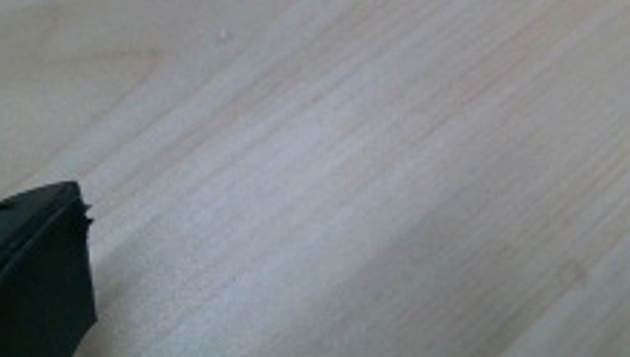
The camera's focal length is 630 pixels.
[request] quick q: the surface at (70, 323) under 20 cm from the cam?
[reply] yes
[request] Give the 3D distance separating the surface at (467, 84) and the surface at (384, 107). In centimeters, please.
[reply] Around 2.0 cm.
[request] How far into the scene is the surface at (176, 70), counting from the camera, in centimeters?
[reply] Roughly 12.6 cm.
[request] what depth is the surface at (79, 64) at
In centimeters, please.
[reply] Roughly 12.3 cm from the viewpoint.
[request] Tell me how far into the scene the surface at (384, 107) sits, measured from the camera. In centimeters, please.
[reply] The camera is 12.9 cm from the surface at (384, 107).
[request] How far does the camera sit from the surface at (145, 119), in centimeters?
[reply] That's 12.0 cm.
